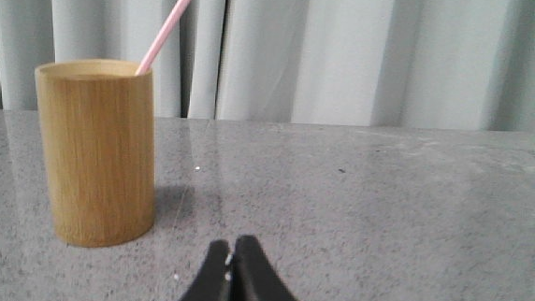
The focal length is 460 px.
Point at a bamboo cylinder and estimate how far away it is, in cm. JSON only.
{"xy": [95, 106], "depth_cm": 31.2}
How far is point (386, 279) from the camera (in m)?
0.33
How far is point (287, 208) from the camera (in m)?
0.43
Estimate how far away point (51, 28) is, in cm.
70.4
